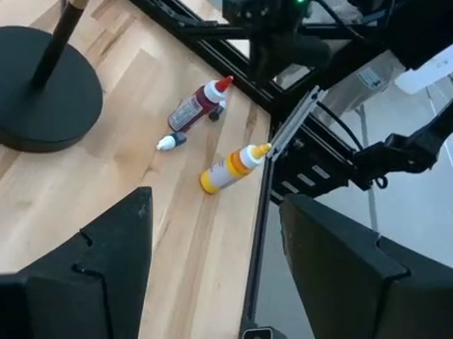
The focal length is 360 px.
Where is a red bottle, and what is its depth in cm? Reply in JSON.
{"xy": [199, 105], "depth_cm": 47.7}
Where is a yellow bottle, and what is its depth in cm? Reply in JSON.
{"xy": [233, 167], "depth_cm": 46.1}
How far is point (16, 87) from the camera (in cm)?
37.4
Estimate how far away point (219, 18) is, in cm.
74.0
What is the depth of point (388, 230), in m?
2.56
